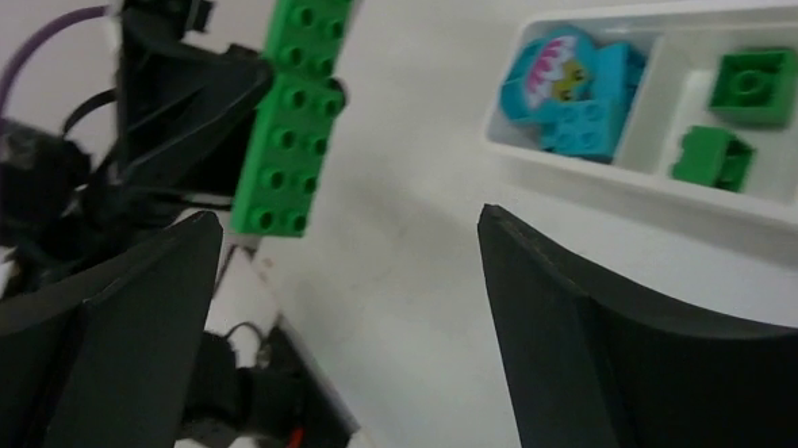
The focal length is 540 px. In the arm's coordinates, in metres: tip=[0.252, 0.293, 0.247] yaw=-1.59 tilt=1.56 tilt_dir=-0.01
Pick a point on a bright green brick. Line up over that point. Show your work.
Bright green brick: at (298, 113)
Going straight down, the gripper lands at: (730, 365)
Gap right in the image ~ -0.032 m
Gap up in the image ~ 0.062 m
Image right, in the arm's axes = (cos(yaw), sin(yaw)) = (cos(-1.59), sin(-1.59)) = (-0.019, -1.000)
Image up, in the arm's axes = (-sin(yaw), cos(yaw)) = (1.000, -0.019)
Move = gap right * image right + gap up * image up = -0.032 * (-0.019, -1.000) + 0.062 * (1.000, -0.019) = (0.063, 0.031) m
Goal = tip + move = (0.252, 0.293) + (0.063, 0.031) = (0.315, 0.324) m
Length of the move = sqrt(0.063**2 + 0.031**2) = 0.070 m
Lined up to begin with (within 0.02 m)? 0.070 >= 0.02, so no
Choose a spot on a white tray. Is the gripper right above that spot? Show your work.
White tray: at (685, 37)
Going straight down, the gripper lands at: (730, 365)
Gap right in the image ~ 0.061 m, ignoring height (the point only appears left of the landing spot because of the viewpoint)
Gap up in the image ~ 0.147 m
Image right, in the arm's axes = (cos(yaw), sin(yaw)) = (cos(-1.59), sin(-1.59)) = (-0.019, -1.000)
Image up, in the arm's axes = (-sin(yaw), cos(yaw)) = (1.000, -0.019)
Move = gap right * image right + gap up * image up = 0.061 * (-0.019, -1.000) + 0.147 * (1.000, -0.019) = (0.146, -0.064) m
Goal = tip + move = (0.252, 0.293) + (0.146, -0.064) = (0.398, 0.229) m
Length of the move = sqrt(0.146**2 + (-0.064)**2) = 0.159 m
Lined up (within 0.02 m)? 0.159 >= 0.02, so no
